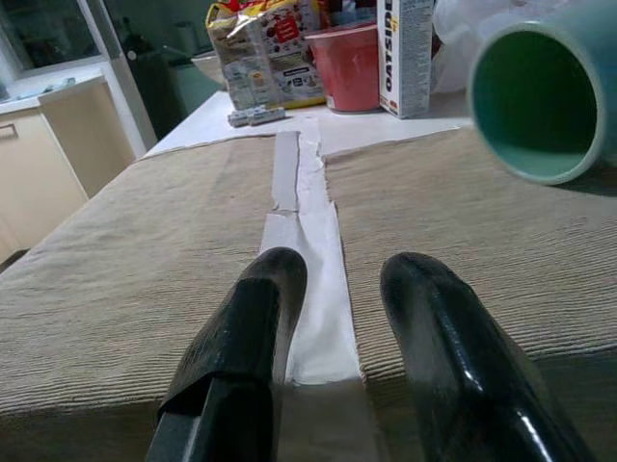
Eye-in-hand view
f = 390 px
The point at <227, 113> has a depth from the camera of 56.2 cm.
The point at <485, 89> has a depth from the camera of 23.4 cm.
The point at <60, 332> has a depth from the camera of 18.4 cm.
